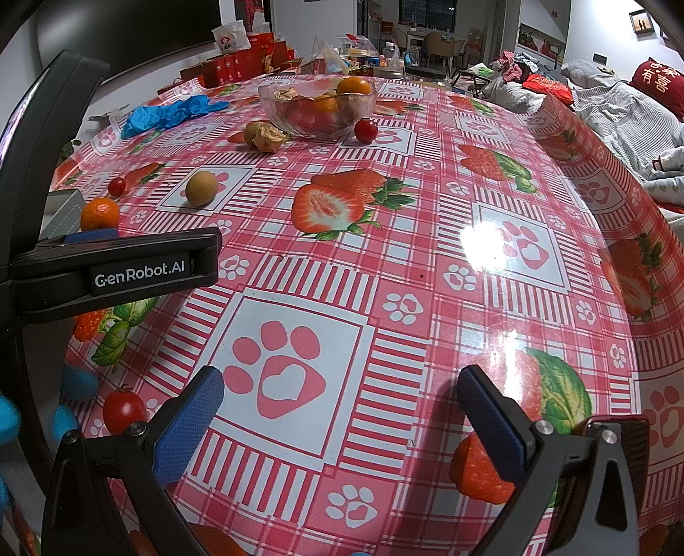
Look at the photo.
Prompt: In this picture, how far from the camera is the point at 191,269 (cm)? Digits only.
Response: 10.0

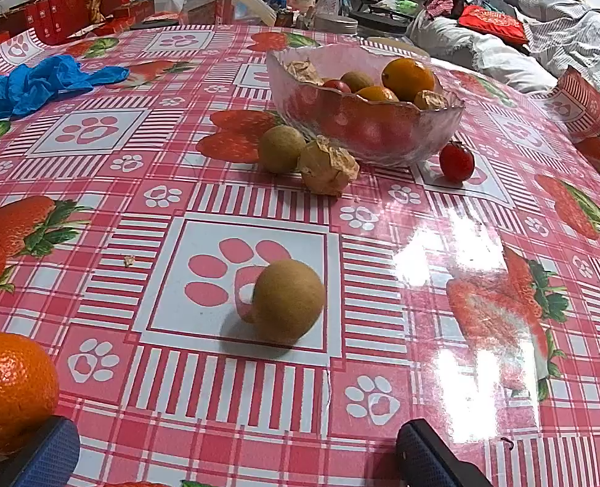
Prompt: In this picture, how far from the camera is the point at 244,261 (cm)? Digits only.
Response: 15.6

